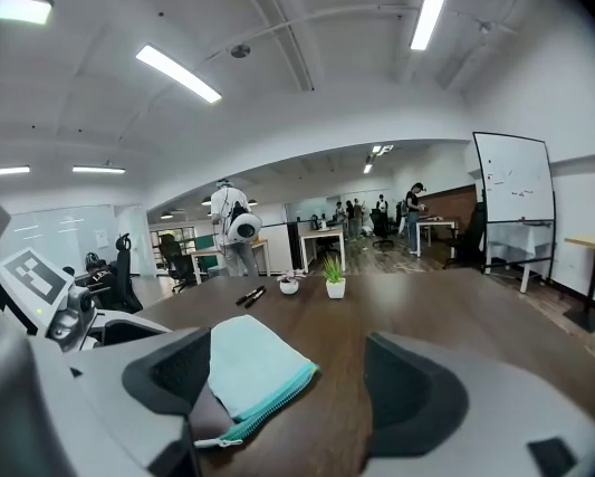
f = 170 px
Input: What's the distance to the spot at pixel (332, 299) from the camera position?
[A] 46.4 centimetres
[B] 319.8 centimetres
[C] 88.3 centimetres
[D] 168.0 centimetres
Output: [A] 46.4 centimetres
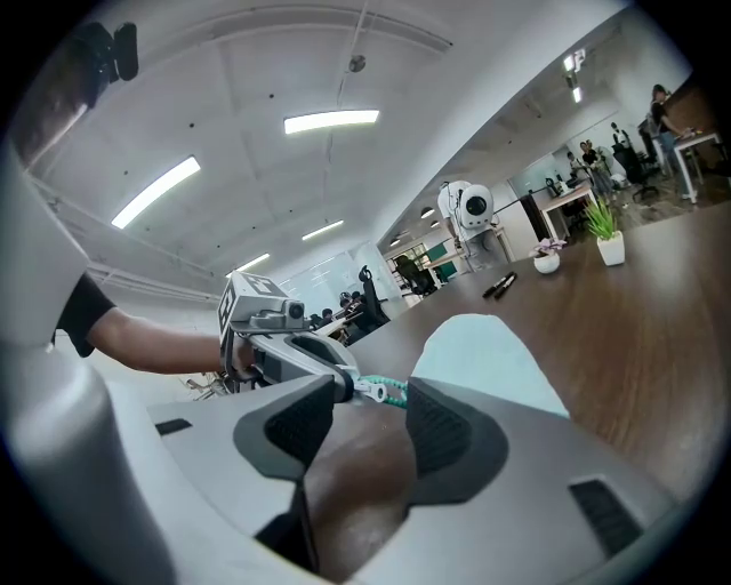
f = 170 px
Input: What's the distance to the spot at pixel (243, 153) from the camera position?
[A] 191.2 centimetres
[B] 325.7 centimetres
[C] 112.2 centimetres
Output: [A] 191.2 centimetres
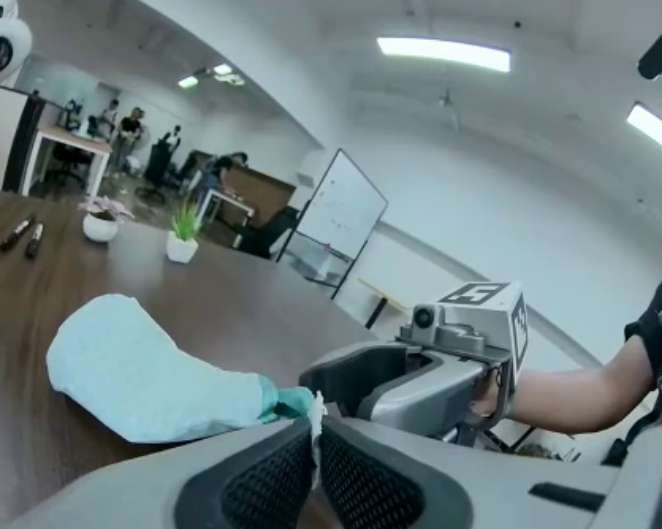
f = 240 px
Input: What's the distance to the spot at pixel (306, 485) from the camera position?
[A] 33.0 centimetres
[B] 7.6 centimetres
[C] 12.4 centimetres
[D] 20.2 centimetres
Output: [B] 7.6 centimetres
